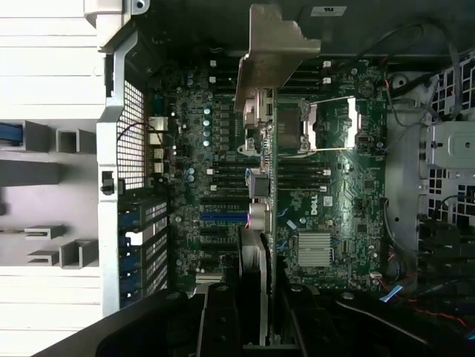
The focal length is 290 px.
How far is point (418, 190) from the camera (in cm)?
39.8
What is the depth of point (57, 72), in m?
0.409
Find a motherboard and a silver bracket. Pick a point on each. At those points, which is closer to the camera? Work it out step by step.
Motherboard: at (320, 150), depth ≈ 38.5 cm
Silver bracket: at (279, 47), depth ≈ 9.8 cm
Comparison: 9.8 < 38.5
Closer: silver bracket
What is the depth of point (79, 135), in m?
0.367
